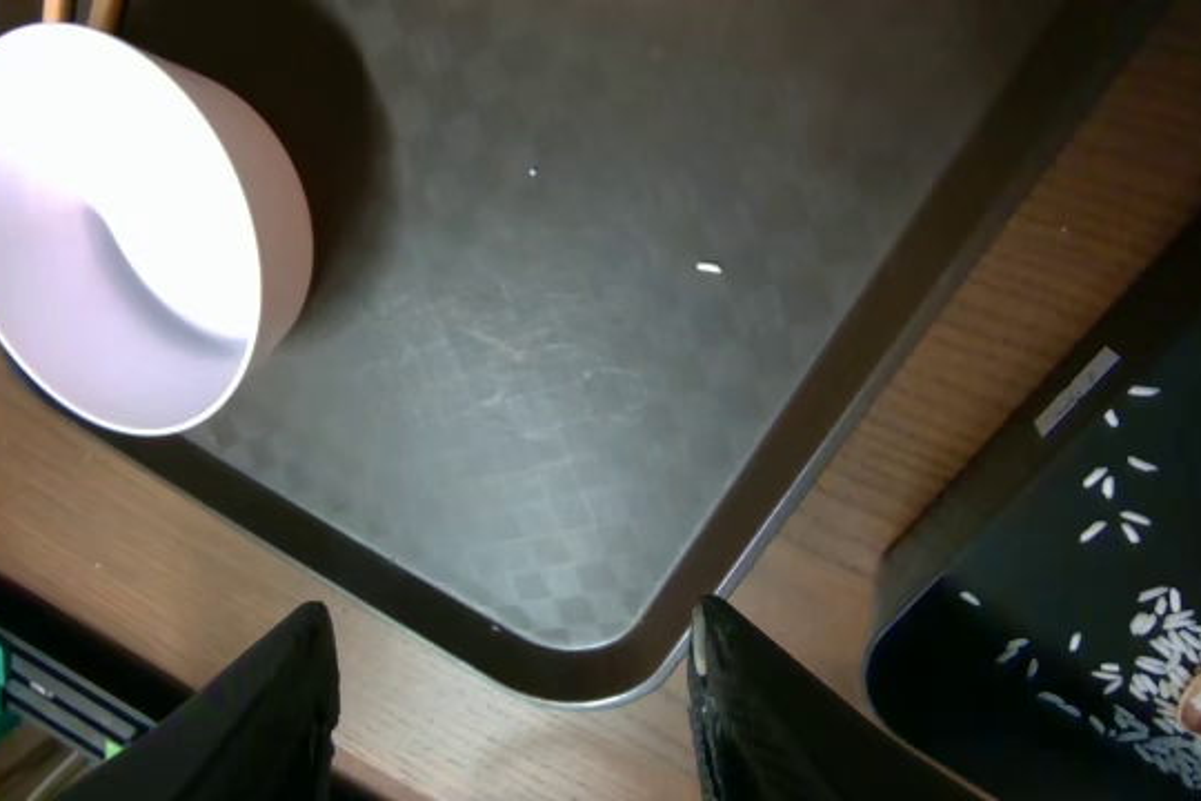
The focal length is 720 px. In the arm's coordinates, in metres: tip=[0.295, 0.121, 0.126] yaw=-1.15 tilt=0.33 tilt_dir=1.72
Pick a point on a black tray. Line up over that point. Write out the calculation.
Black tray: at (532, 432)
Where the gripper would land: (644, 368)
Gap right in the image ≈ -0.035 m
Gap up in the image ≈ -0.026 m
Image right, in the arm's axes = (cos(yaw), sin(yaw)) = (cos(-1.15), sin(-1.15)) = (0.408, -0.913)
Image up, in the arm's axes = (-sin(yaw), cos(yaw)) = (0.913, 0.408)
Move = gap right × image right + gap up × image up = -0.035 × (0.408, -0.913) + (-0.026) × (0.913, 0.408) = (-0.038, 0.021) m
New position = tip + move = (0.295, 0.121) + (-0.038, 0.021) = (0.257, 0.142) m
Length of the move = √((-0.038)² + 0.021²) = 0.043 m
Lined up to begin with (within 0.02 m)? 0.043 ≥ 0.02, so no
